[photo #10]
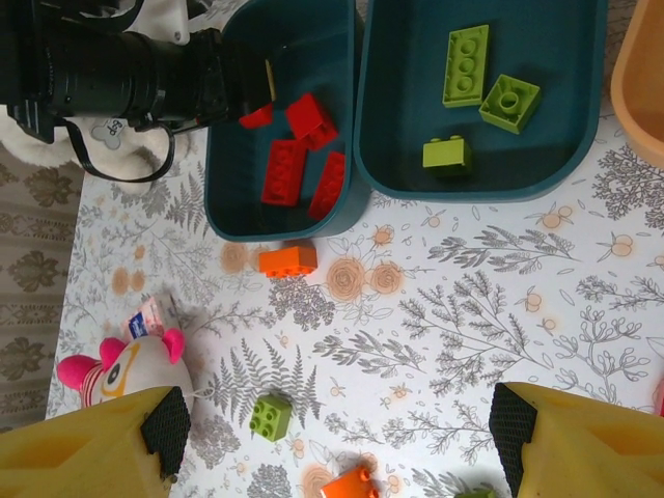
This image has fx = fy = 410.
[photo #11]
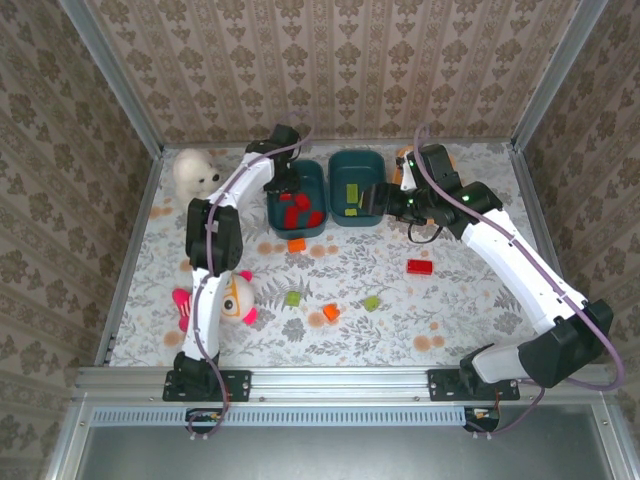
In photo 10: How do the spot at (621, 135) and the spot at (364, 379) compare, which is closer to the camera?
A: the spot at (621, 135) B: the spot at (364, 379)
A: the spot at (621, 135)
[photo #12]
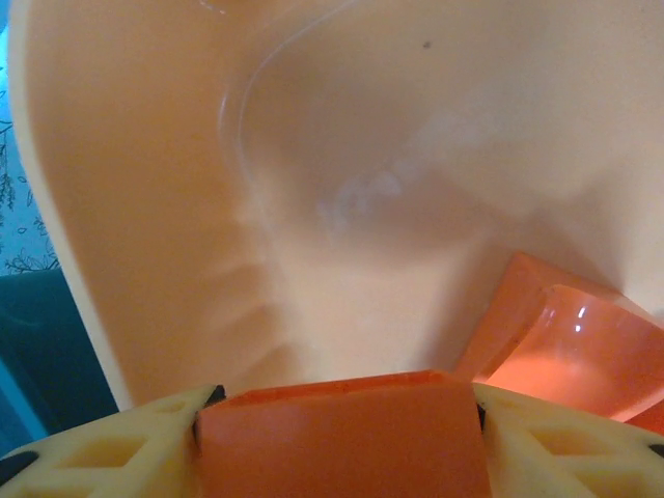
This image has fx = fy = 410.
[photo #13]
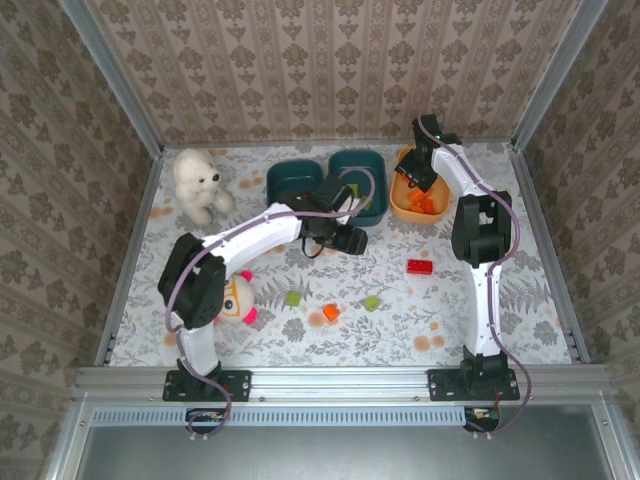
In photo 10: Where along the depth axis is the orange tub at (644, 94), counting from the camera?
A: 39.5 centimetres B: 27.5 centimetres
B: 27.5 centimetres
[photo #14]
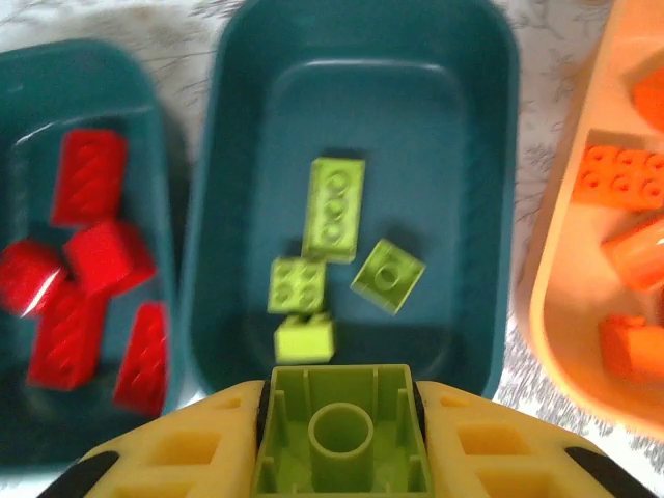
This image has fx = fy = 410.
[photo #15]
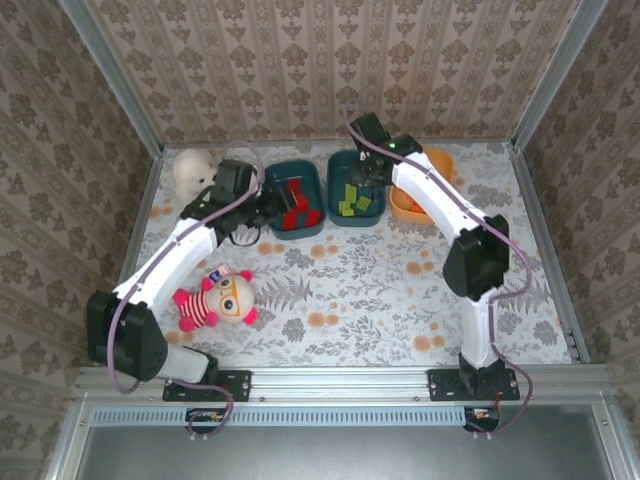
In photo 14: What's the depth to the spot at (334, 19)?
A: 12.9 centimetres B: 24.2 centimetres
B: 24.2 centimetres
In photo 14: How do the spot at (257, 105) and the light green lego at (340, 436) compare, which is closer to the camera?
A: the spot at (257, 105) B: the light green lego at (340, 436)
B: the light green lego at (340, 436)
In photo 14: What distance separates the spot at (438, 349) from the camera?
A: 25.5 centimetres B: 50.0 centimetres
A: 25.5 centimetres
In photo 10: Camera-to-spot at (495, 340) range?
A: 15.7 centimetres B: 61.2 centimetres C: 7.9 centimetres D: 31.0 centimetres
D: 31.0 centimetres
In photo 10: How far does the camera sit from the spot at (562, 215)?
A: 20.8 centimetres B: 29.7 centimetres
B: 29.7 centimetres
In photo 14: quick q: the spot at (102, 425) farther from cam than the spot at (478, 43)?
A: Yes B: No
A: Yes
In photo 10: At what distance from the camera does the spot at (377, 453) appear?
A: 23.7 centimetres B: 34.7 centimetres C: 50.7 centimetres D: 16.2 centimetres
B: 34.7 centimetres
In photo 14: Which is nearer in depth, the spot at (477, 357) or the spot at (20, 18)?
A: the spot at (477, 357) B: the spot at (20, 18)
A: the spot at (477, 357)
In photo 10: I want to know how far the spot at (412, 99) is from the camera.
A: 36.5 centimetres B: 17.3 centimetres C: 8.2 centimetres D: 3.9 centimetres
A: 36.5 centimetres
